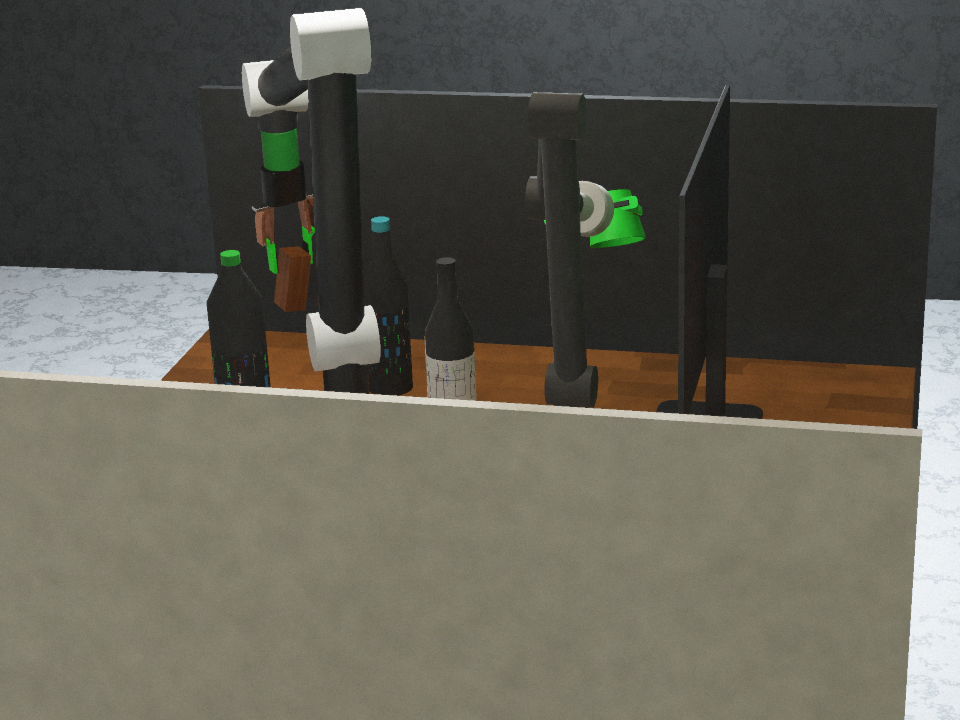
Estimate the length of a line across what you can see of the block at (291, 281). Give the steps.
True size ≈ 11.7 cm
Edges: (289, 311), (295, 247)
Size in pixels = √((295 − 289)² + (311 − 247)²) = 64 px
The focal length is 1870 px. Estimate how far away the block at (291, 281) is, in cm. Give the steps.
Depth = focal length × true size / size in pixels = 1870 × 11.7 / 64 = 341.9 cm
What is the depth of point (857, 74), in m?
5.69
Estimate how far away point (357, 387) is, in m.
2.89
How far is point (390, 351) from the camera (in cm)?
310.6
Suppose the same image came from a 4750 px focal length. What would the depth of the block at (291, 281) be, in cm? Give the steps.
Depth = focal length × true size / size in pixels = 4750 × 11.7 / 64 = 868.4 cm
